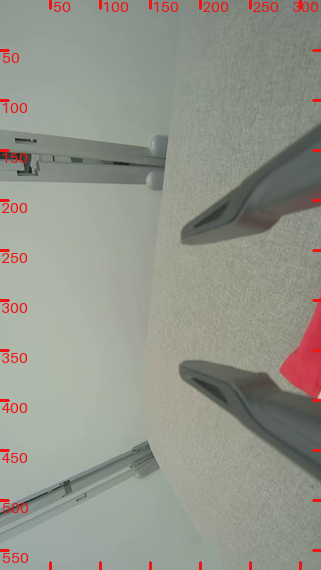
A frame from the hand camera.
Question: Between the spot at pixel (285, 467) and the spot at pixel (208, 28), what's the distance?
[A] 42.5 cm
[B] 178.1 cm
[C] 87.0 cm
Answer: [A] 42.5 cm

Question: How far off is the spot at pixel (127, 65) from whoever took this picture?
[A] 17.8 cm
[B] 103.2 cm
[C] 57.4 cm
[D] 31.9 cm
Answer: [C] 57.4 cm

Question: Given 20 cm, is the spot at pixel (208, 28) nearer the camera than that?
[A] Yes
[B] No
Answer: [B] No

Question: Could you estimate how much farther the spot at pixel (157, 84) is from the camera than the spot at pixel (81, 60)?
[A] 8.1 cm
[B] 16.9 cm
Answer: [A] 8.1 cm

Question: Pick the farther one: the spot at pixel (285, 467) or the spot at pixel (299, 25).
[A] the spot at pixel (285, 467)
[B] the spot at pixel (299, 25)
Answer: [A] the spot at pixel (285, 467)

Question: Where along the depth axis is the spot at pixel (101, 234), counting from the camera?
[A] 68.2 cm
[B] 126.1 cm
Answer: [A] 68.2 cm

